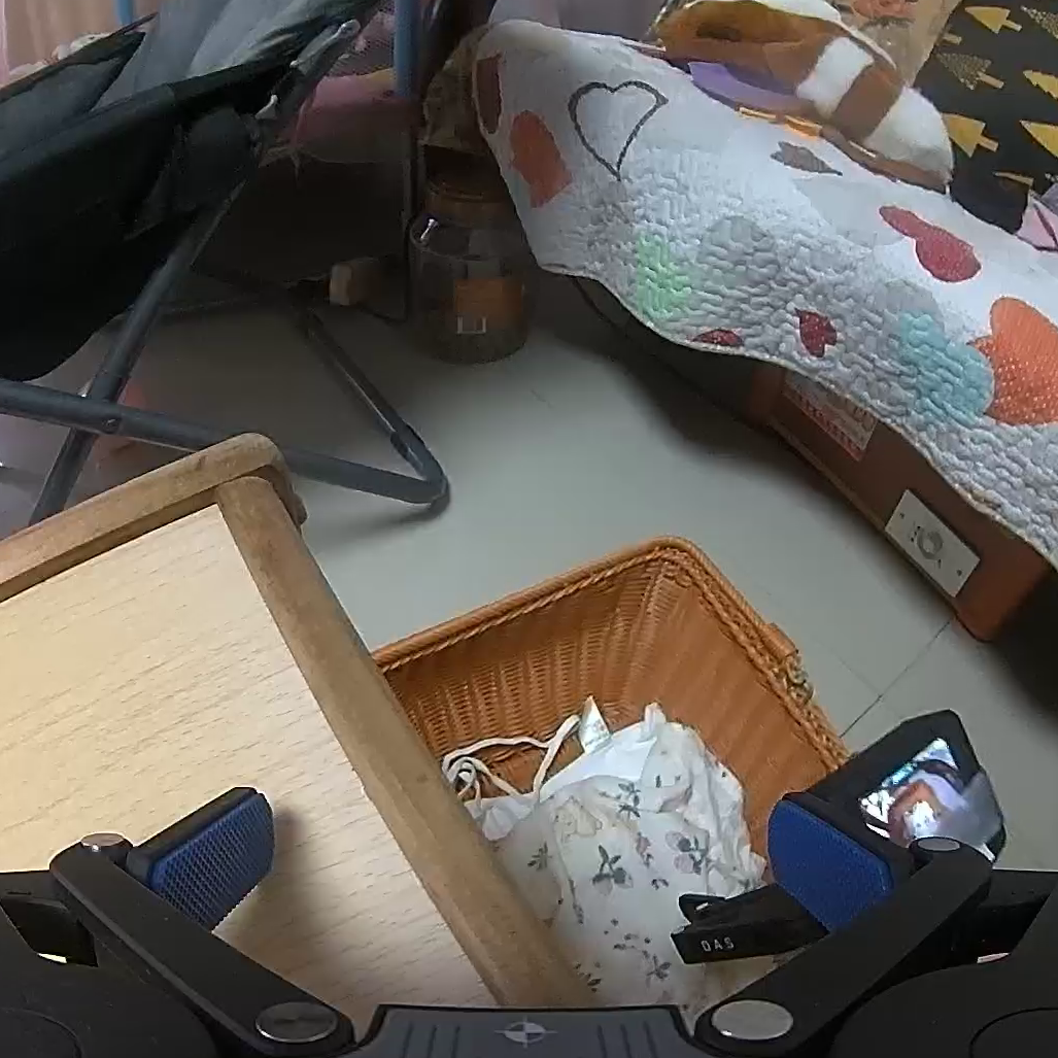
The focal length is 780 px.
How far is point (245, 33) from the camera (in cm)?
57.2
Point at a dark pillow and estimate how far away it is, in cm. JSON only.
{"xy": [1038, 74], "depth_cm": 56.9}
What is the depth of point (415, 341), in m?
1.037
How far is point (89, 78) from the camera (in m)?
0.622
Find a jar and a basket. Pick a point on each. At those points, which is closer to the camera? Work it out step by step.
Jar: at (472, 260), depth ≈ 91.2 cm
Basket: at (638, 627), depth ≈ 63.7 cm
Depths: 63.7 < 91.2
Closer: basket
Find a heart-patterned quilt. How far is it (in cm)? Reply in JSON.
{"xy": [735, 232], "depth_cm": 60.2}
